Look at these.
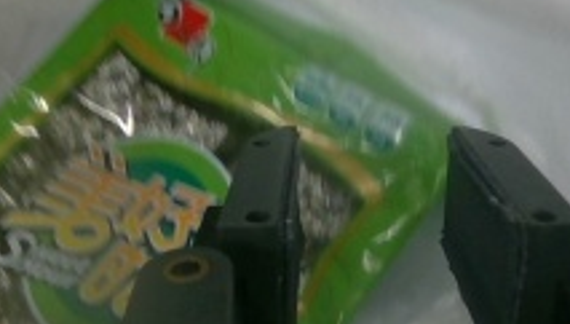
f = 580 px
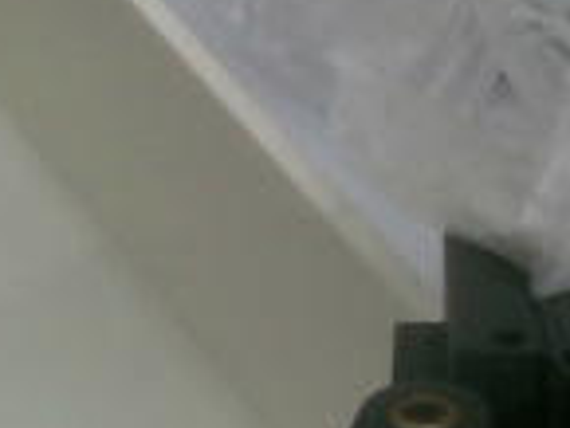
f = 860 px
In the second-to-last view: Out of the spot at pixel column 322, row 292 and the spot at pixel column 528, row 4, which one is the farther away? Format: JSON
{"result": "spot at pixel column 528, row 4"}
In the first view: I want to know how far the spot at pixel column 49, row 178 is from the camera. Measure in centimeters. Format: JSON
{"result_cm": 14.3}
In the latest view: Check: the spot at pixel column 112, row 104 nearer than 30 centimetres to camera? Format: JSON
{"result": true}
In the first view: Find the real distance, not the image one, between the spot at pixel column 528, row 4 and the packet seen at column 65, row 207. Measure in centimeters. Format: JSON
{"result_cm": 13.2}
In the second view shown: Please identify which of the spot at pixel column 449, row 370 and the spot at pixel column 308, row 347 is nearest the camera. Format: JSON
{"result": "spot at pixel column 449, row 370"}
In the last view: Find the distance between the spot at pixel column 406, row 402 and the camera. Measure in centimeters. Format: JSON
{"result_cm": 7.5}
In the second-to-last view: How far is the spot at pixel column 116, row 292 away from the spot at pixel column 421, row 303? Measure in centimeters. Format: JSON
{"result_cm": 6.4}
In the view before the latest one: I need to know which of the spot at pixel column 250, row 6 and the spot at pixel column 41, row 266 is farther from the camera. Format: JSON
{"result": "spot at pixel column 250, row 6"}
